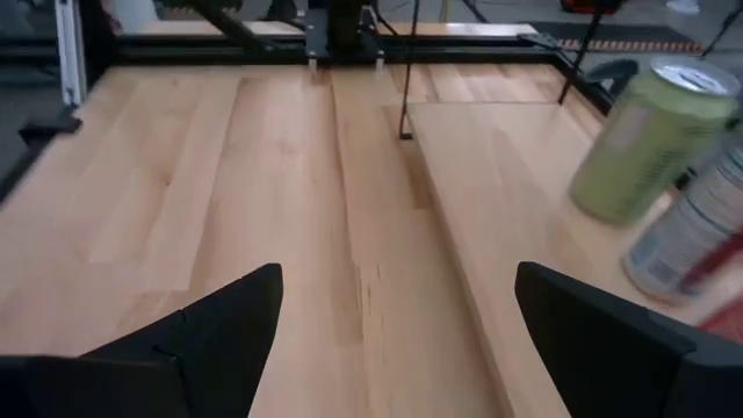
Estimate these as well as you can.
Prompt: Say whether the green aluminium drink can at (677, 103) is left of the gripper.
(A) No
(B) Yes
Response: A

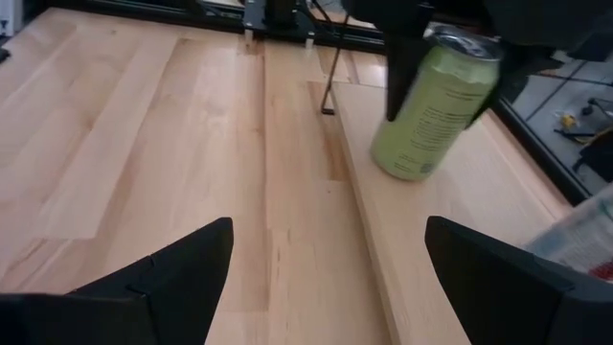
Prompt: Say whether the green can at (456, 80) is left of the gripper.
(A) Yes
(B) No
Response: B

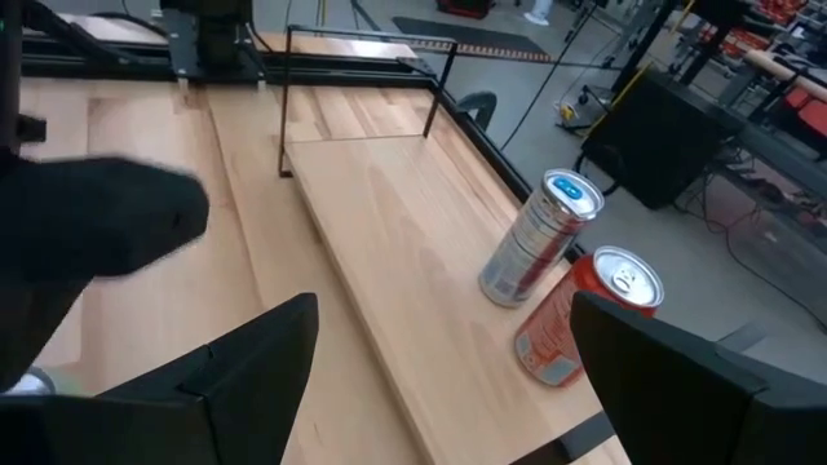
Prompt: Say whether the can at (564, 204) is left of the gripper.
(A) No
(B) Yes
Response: A

